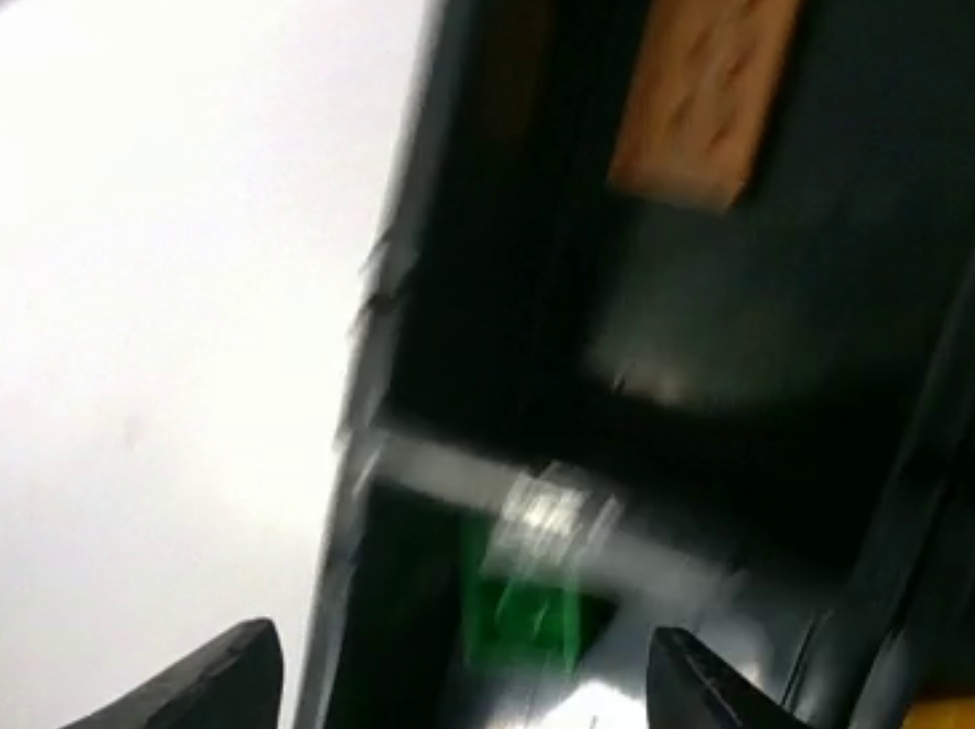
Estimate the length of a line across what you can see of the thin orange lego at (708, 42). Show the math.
True size ≈ 3.3 cm
Opposite edges: (647, 26), (784, 62)
Size in the image = sqrt((784 - 647)^2 + (62 - 26)^2) = 142 px
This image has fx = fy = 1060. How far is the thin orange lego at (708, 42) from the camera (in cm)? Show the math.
Distance from the camera = focal length * true size / size in the image = 1060 * 3.3 / 142 = 24.6 cm
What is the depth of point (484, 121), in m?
0.22
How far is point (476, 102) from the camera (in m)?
0.21
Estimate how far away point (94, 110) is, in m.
0.32
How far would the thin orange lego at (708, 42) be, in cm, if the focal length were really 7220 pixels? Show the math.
Distance from the camera = focal length * true size / size in the image = 7220 * 3.3 / 142 = 167.8 cm
